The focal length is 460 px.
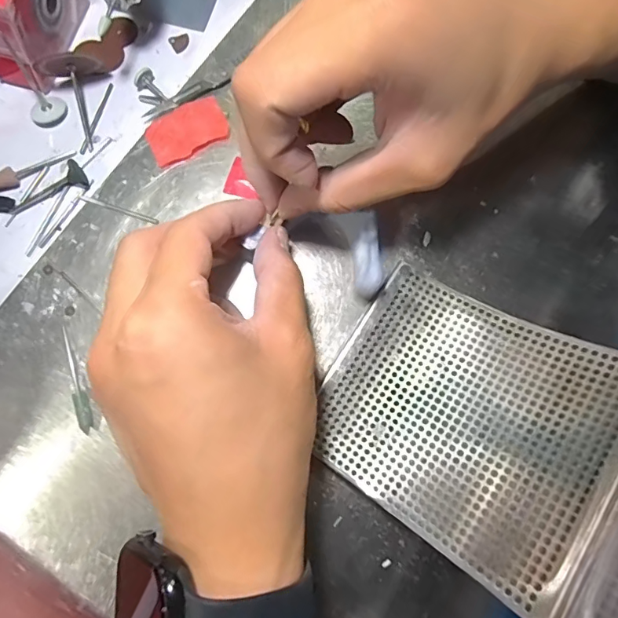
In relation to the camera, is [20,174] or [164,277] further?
[20,174]

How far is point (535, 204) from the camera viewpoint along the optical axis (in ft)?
0.794

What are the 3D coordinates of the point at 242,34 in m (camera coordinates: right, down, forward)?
(-0.038, -0.156, 0.251)

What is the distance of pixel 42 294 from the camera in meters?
0.220

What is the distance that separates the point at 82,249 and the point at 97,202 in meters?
0.026

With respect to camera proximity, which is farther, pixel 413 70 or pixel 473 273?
pixel 473 273

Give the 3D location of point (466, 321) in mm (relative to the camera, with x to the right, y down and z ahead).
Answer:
(70, 5, 218)

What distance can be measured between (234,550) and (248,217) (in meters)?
0.125

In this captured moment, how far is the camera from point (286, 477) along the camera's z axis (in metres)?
0.154

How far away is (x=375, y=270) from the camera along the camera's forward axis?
21.0cm

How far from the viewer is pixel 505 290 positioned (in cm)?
23.4

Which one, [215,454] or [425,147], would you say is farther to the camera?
[425,147]

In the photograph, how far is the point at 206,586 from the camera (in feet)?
0.467

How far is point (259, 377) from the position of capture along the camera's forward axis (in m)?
0.152

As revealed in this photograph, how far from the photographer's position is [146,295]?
14.7 centimetres

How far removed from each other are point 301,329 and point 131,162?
5.37 inches

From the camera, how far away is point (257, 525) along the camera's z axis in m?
0.147

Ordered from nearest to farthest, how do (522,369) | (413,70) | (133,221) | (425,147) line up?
(413,70) < (425,147) < (522,369) < (133,221)

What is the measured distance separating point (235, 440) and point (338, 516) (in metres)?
0.093

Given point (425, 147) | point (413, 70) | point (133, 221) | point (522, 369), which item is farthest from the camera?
point (133, 221)

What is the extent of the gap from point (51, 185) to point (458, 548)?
24.5 cm

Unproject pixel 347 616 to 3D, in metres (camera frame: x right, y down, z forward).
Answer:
(0.016, 0.130, 0.208)

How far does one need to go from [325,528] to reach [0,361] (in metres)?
0.170
